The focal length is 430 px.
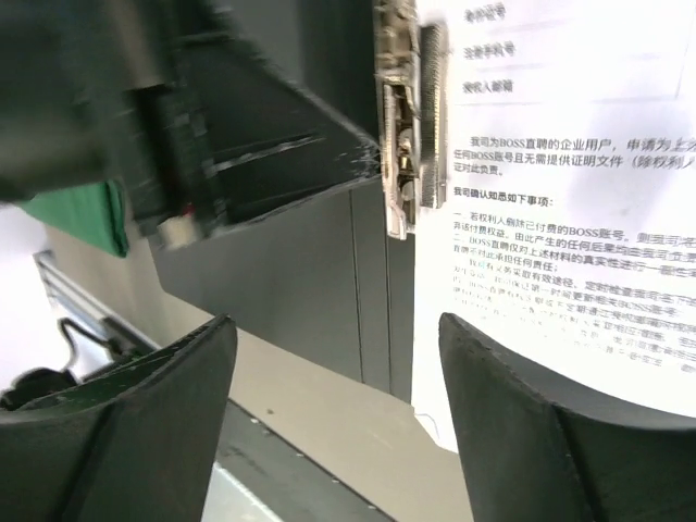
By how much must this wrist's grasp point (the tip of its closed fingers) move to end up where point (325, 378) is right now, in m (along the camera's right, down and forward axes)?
(-0.011, 0.056, 0.136)

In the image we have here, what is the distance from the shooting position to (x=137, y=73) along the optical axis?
0.117 metres

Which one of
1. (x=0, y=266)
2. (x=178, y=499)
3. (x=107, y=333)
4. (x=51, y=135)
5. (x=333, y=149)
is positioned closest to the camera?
(x=178, y=499)

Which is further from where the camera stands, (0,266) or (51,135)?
(0,266)

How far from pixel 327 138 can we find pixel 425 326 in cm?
10.5

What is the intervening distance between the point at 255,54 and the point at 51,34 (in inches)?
2.29

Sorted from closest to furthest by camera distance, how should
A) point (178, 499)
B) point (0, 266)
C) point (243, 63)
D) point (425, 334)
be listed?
1. point (178, 499)
2. point (243, 63)
3. point (425, 334)
4. point (0, 266)

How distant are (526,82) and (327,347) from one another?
18.5 centimetres

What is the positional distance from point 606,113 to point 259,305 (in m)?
0.233

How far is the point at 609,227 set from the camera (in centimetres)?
14.9

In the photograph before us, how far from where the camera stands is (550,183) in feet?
0.512

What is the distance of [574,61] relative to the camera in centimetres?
13.8

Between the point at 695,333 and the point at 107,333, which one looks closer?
the point at 695,333

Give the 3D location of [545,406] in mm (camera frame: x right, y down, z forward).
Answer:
(35, 25, 74)

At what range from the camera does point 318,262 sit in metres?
0.248

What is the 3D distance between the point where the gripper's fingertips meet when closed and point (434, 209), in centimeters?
7.4

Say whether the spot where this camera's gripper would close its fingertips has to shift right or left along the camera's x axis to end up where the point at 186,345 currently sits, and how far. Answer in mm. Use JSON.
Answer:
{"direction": "left", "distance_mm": 38}

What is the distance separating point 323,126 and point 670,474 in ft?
0.487

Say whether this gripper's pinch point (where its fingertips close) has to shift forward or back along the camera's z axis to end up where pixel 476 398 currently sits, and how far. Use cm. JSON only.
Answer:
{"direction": "back", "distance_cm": 4.0}

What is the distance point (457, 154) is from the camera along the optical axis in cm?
17.4

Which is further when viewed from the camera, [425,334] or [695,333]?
[425,334]

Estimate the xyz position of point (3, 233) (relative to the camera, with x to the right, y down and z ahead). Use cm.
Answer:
(-49.4, -4.5, 60.4)

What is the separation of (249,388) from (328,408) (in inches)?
3.64

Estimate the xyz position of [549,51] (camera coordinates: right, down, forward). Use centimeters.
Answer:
(6.8, -7.2, 14.2)

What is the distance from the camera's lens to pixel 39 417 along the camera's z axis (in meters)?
0.063

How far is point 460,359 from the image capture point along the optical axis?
12.5 centimetres

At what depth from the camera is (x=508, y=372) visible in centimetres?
9.3
